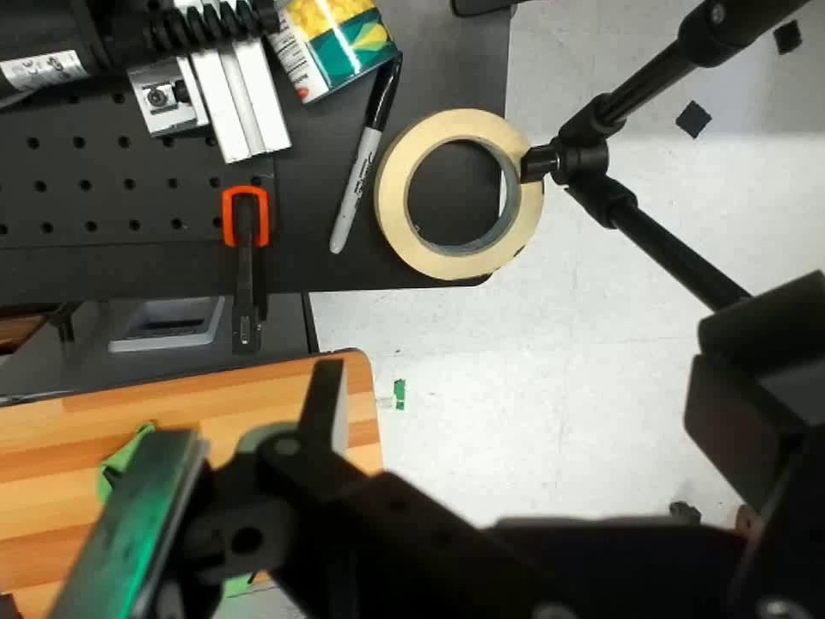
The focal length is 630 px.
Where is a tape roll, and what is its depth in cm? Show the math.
Position in the image: (394, 193)
Edges: (429, 116), (484, 275)
Size in the image = √((484 − 429)² + (275 − 116)²) = 168 px
True size ≈ 11.0 cm
Distance from the camera = focal length × true size / size in the image = 630 × 11.0 / 168 = 41.2 cm
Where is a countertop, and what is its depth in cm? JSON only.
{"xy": [237, 405], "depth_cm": 61.9}
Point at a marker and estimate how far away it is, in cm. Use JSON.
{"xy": [358, 184], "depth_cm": 39.4}
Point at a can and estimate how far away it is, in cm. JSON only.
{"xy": [340, 44], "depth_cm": 34.5}
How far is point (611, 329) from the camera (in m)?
1.25
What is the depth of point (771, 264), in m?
1.29
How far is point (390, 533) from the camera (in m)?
0.08
